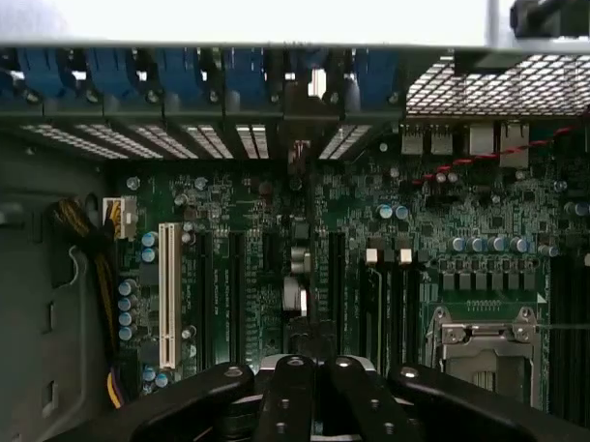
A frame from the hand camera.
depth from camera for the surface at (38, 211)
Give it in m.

The depth is 0.167 m.

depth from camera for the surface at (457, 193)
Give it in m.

The depth is 0.242 m.

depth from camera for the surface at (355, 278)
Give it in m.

The depth is 0.239 m.

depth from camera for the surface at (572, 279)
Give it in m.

The depth is 0.241 m.

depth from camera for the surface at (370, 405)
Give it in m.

The depth is 0.086 m.

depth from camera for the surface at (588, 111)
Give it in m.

The depth is 0.200 m.

